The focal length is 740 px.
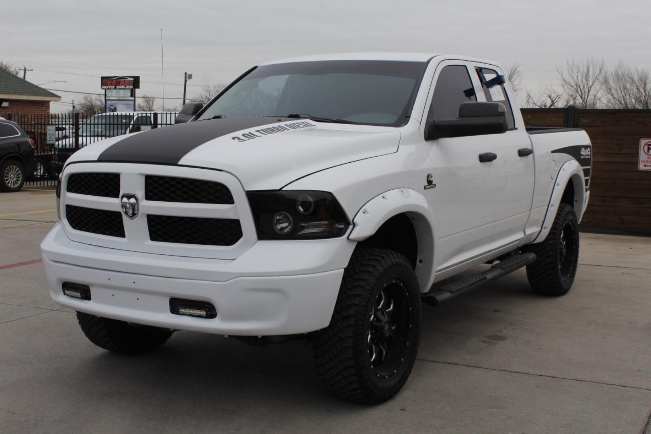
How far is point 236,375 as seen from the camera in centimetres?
450

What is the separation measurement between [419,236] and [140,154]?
67.4 inches

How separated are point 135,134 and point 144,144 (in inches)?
14.2

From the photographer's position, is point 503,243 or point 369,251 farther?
point 503,243

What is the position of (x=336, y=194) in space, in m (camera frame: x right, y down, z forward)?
(0.05, -0.11, 3.53)

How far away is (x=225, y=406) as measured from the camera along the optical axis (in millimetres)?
3998

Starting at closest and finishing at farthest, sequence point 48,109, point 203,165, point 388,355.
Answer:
point 203,165 < point 388,355 < point 48,109

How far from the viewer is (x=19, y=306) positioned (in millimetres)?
6164

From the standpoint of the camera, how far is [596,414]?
388 cm

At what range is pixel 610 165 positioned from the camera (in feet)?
36.9

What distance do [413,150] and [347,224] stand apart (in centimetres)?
92

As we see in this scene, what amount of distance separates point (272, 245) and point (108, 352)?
2.03 m

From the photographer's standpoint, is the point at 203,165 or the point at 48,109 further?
the point at 48,109

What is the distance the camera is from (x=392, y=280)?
3.93 m

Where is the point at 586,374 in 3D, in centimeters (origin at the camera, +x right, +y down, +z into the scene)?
(159, 96, 452)

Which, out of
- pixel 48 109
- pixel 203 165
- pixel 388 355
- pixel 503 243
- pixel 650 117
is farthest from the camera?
pixel 48 109

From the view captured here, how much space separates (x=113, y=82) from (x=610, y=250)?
80.0 feet

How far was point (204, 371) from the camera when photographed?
4.55m

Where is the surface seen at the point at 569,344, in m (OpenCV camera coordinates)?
(1.71, 0.89, 5.17)

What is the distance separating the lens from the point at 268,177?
3.49 meters

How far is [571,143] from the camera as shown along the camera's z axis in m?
6.68

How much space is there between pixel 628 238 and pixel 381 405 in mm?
8162

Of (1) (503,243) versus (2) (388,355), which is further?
(1) (503,243)
